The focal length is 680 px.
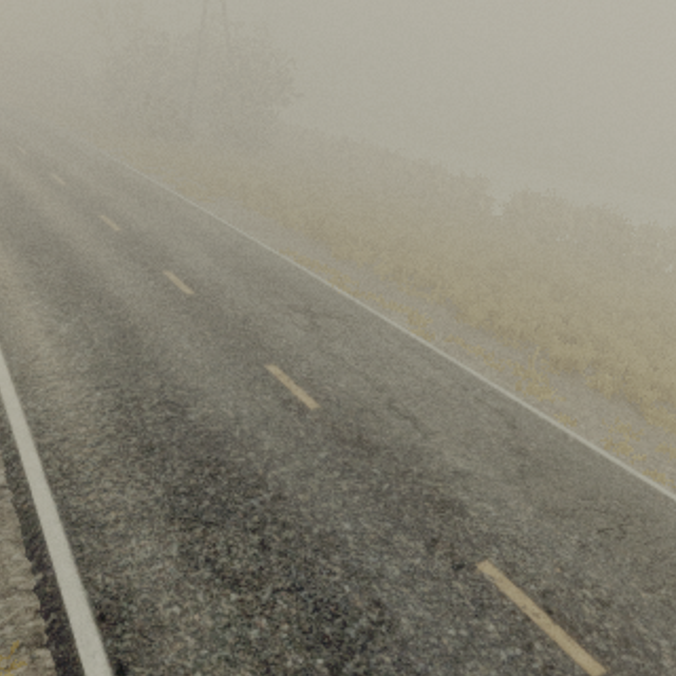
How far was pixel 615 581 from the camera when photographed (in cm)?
698

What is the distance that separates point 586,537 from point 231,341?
6413 mm

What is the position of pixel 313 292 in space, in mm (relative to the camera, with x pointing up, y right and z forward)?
(1046, -512, 15003)

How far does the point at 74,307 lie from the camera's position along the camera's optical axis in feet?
39.8

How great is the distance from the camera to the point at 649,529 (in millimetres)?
8050

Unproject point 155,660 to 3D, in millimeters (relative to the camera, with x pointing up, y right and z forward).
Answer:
(-2505, -1417, 5538)

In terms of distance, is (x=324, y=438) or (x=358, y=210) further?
(x=358, y=210)

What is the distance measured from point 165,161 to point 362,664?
27409 mm

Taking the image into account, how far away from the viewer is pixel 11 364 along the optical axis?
9.93 metres

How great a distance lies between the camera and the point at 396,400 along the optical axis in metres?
10.3

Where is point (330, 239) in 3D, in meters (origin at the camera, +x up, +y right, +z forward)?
(2.97, -0.19, 19.97)

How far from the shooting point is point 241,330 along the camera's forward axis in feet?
39.5

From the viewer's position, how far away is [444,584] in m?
6.62

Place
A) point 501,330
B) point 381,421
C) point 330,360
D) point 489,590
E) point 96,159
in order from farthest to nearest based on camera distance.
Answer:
point 96,159 > point 501,330 > point 330,360 > point 381,421 > point 489,590

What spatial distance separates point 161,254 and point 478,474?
10.0 metres

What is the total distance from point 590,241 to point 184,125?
2222 cm

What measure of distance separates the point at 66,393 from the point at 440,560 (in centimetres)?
542

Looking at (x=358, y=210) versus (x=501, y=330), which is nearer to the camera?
(x=501, y=330)

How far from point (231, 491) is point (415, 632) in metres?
2.60

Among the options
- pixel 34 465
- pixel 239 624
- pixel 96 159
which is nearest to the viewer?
pixel 239 624

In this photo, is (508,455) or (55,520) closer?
(55,520)

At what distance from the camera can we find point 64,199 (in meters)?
19.7
